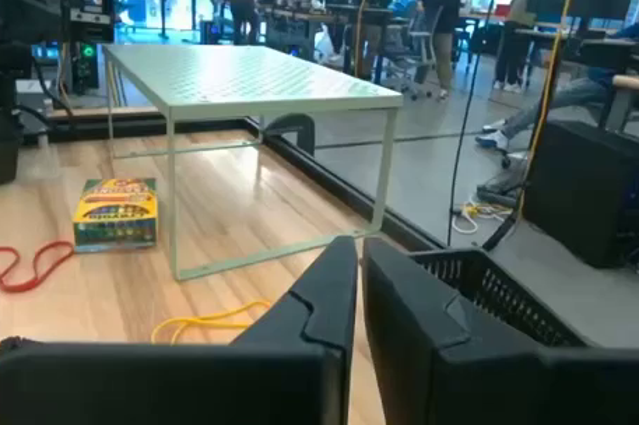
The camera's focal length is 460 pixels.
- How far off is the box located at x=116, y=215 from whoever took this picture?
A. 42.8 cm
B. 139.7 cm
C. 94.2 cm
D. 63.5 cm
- A
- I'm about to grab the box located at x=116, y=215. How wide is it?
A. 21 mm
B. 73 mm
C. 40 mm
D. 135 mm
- B
